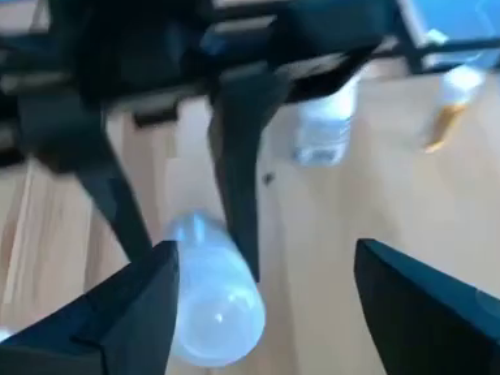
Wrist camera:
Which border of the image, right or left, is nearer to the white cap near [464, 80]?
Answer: Right
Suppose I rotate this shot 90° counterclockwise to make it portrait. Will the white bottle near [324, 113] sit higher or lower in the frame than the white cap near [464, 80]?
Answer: Lower
